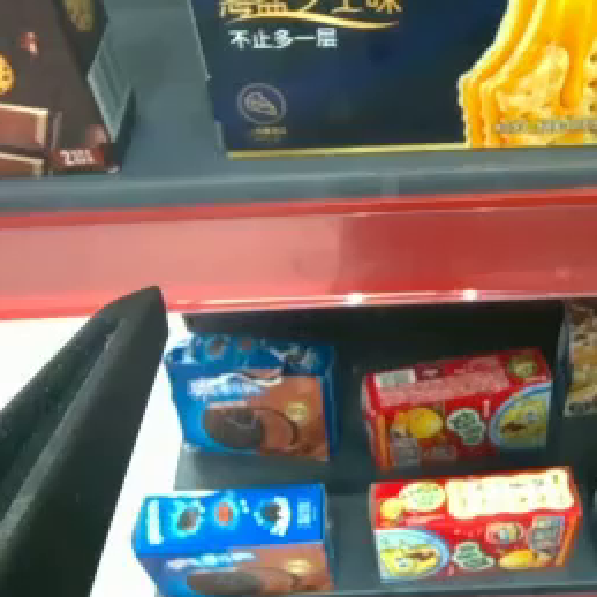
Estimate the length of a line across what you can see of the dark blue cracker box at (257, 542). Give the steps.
Real span: about 13.0 cm
Edge pixels: (137, 553), (327, 537)
Apparent span = sqrt((327 - 137)^2 + (553 - 537)^2) = 191 px
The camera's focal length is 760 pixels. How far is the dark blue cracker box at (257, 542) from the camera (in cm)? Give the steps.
Depth = focal length * real span / apparent span = 760 * 13.0 / 191 = 51.7 cm
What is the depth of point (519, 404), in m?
0.577
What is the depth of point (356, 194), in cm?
26.5
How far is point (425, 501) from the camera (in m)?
0.521
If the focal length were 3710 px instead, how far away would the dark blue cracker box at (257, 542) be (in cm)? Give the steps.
Depth = focal length * real span / apparent span = 3710 * 13.0 / 191 = 252.5 cm
